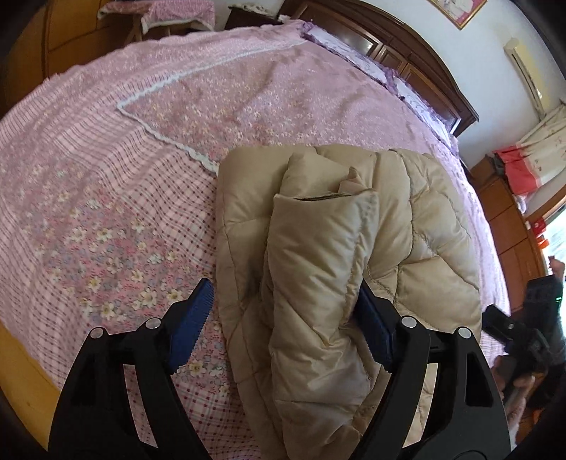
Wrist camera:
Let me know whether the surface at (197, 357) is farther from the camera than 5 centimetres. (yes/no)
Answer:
yes
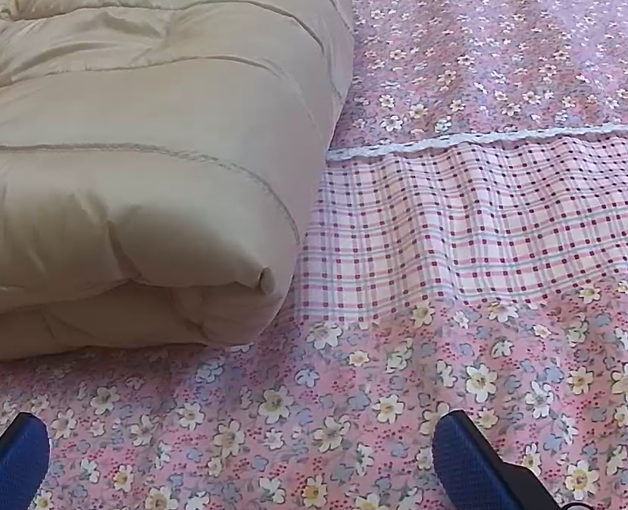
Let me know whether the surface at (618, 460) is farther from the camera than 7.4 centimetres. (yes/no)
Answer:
yes
